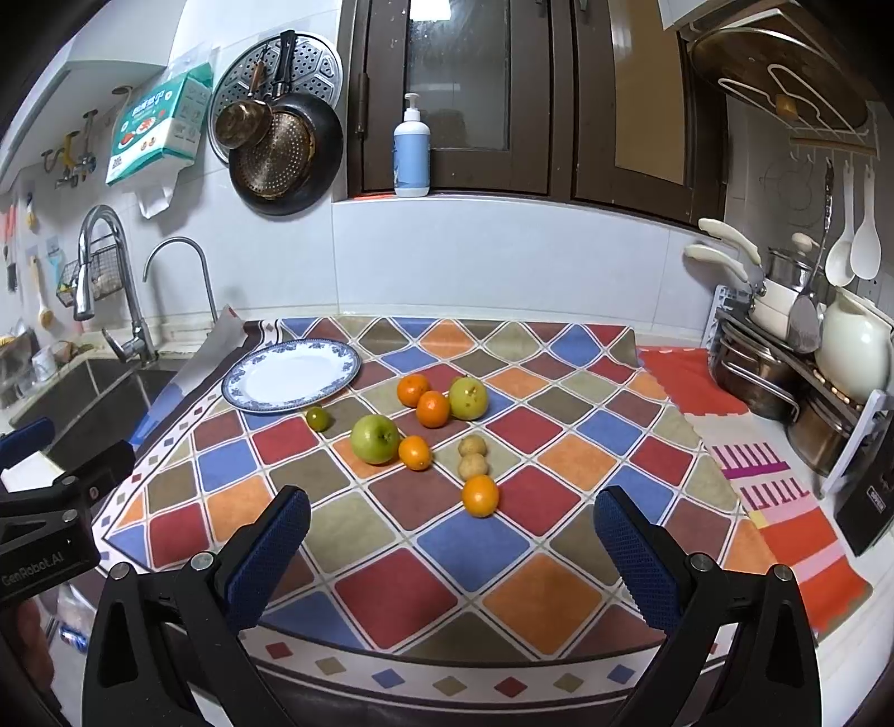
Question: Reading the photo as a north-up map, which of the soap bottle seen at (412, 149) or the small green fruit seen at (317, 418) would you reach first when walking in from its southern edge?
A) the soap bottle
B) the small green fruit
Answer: B

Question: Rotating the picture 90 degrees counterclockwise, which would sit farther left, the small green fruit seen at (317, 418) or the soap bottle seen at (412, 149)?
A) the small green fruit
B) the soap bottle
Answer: B

